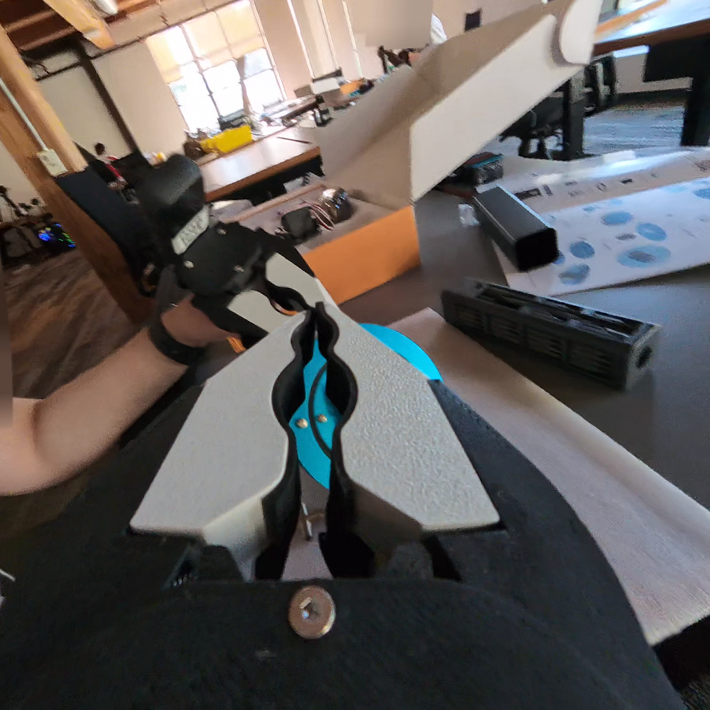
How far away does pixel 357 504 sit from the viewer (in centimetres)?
7.1

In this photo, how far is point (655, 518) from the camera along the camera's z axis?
0.225 meters

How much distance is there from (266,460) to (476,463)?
0.041m

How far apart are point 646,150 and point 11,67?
2.827 metres

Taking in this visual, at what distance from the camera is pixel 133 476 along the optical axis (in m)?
0.069

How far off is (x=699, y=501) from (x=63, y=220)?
113.71 inches

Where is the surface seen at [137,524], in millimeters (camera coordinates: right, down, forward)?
(-37, 28, 62)

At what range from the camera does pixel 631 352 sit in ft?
0.908

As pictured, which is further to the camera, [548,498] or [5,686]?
[548,498]

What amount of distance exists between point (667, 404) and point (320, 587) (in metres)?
0.311

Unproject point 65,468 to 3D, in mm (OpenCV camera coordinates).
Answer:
(-315, 122, 391)

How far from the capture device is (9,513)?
57.31 inches

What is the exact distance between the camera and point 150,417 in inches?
15.92

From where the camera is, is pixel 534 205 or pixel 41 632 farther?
pixel 534 205

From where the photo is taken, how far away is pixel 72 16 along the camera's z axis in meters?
4.411

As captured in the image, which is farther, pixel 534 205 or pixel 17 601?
pixel 534 205

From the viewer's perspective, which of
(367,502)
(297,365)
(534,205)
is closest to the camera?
(367,502)

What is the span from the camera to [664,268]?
38.9cm

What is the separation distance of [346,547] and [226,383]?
0.647ft

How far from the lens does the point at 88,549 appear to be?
58mm

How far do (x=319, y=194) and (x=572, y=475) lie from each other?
25.42 inches

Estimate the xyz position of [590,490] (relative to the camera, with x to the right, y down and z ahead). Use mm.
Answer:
(137, 79, 245)

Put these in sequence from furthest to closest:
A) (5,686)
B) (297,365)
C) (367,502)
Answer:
(297,365) → (367,502) → (5,686)
